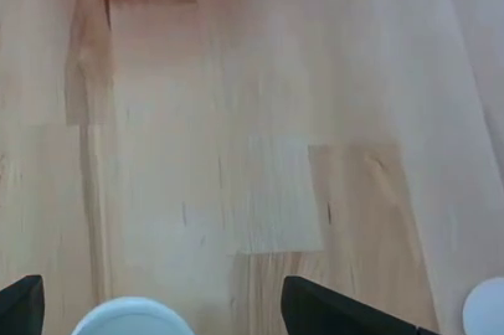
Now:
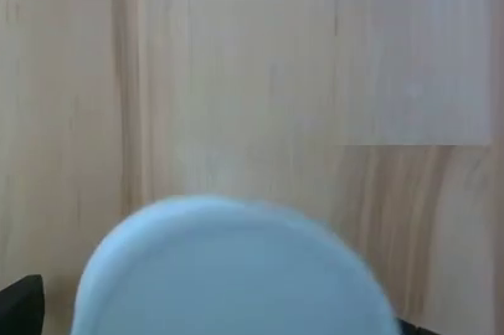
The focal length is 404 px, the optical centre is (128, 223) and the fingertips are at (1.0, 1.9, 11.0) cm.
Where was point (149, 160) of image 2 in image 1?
[109, 272]
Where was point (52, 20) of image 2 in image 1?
[44, 183]
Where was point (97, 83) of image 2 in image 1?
[73, 222]
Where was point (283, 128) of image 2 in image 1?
[194, 245]
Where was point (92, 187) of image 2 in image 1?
[72, 292]
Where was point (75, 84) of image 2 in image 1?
[59, 223]
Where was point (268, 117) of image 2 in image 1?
[184, 238]
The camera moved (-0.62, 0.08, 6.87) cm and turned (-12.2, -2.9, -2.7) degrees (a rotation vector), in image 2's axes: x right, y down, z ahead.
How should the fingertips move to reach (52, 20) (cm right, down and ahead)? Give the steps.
Match in image 1: (44, 183)
Lens distortion: small
Corrected for the turn = (44, 183) rotated by (12.2, 2.9, 2.7) degrees = (66, 90)
Parallax in y = 90 − 20 = 70 px
Pixels from centre = 90 − 223 = -133 px
Depth = (focal length × move down − pixels from centre × move ahead) / parallax = (404 × 0.08 − (-133) × 6.87) / 70 = (32.32 − (-913.71)) / 70 = 946.03 / 70 = 13.5 cm
Right of the camera = (x − centre x) × depth / focal length = (52 − 128) × 13.5 / 404 = -2.5 cm
Down from the camera = (y − centre y) × depth / focal length = (20 − 223) × 13.5 / 404 = -6.8 cm
From the fingertips = (right, down, depth) − fingertips = (-2.5, -6.8, 13.5) − (1.0, 1.9, 11.0) = (-3.5, -8.7, 2.5) cm
Would closing now pinch that exact spot? no
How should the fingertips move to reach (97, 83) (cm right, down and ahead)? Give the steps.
Match in image 1: (73, 222)
Lens distortion: small
Corrected for the turn = (73, 222) rotated by (12.2, 2.9, 2.7) degrees = (95, 133)
Parallax in y = 133 − 83 = 50 px
Pixels from centre = 133 − 223 = -90 px
Depth = (focal length × move down − pixels from centre × move ahead) / parallax = (404 × 0.08 − (-90) × 6.87) / 50 = (32.32 − (-618.3)) / 50 = 650.62 / 50 = 13.0 cm
Right of the camera = (x − centre x) × depth / focal length = (97 − 128) × 13.0 / 404 = -1.0 cm
Down from the camera = (y − centre y) × depth / focal length = (83 − 223) × 13.0 / 404 = -4.5 cm
From the fingertips = (right, down, depth) − fingertips = (-1.0, -4.5, 13.0) − (1.0, 1.9, 11.0) = (-2.0, -6.4, 2.0) cm
Would closing now pinch that exact spot? no
